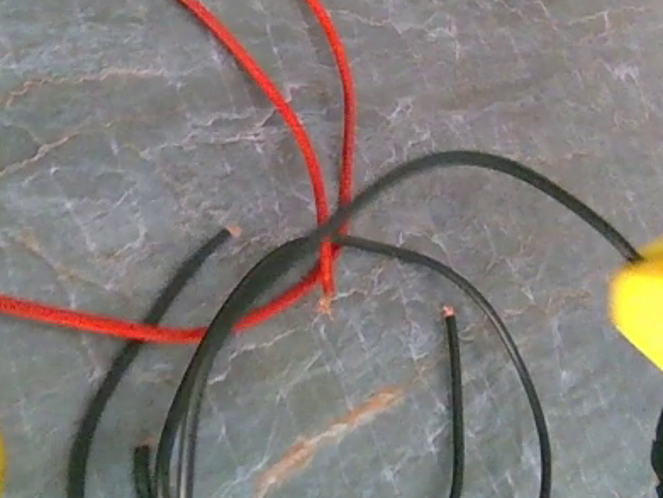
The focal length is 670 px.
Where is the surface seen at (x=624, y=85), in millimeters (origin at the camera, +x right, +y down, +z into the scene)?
(145, -81, 327)

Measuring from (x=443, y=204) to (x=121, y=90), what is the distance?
0.115 metres

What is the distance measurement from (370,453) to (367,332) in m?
0.033

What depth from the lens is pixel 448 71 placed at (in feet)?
0.810

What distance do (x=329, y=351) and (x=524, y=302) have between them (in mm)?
90

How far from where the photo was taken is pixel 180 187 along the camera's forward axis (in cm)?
17.3

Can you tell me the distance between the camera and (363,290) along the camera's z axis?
203mm

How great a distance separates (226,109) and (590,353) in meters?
0.171

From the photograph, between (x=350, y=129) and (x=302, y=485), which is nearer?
(x=302, y=485)

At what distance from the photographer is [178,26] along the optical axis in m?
0.181

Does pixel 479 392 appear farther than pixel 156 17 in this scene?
Yes

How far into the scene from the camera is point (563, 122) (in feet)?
0.941

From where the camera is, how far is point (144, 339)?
6.16 inches

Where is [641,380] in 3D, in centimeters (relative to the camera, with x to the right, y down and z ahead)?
(12.7, 5.3, 28.1)

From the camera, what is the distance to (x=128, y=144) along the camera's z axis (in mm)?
166

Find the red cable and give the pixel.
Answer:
(348, 129)

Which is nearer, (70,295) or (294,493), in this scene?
(70,295)

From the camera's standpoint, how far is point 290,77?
201mm
